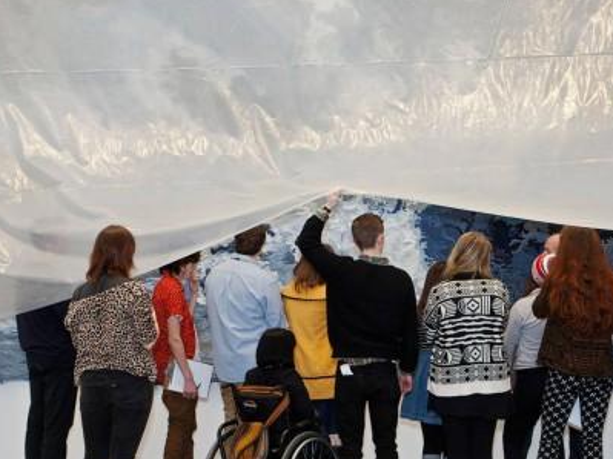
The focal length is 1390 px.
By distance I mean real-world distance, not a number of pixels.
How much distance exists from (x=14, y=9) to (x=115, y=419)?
7.21ft

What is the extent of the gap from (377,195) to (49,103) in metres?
1.59

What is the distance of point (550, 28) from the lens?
651 cm

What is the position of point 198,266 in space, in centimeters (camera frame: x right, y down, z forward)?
(-57, 20, 740)

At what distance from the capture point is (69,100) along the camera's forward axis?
6.57m

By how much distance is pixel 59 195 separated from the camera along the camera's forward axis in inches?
256

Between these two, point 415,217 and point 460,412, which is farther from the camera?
point 415,217

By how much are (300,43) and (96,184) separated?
115cm

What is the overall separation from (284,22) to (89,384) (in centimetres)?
203

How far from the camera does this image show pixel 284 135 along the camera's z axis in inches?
255

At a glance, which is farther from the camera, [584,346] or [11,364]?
[11,364]

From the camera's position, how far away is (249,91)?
21.4 feet

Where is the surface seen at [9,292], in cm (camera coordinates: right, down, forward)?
(-137, 29, 649)

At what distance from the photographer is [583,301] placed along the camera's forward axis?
582cm

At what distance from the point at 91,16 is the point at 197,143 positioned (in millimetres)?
793

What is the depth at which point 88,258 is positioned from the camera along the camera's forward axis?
6.49 m

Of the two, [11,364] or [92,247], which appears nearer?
[92,247]

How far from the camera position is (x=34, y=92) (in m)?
6.59

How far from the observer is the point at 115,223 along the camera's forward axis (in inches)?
255

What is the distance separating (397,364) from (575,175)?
132 centimetres

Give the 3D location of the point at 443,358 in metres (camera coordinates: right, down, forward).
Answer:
(0.56, 0.53, 5.74)
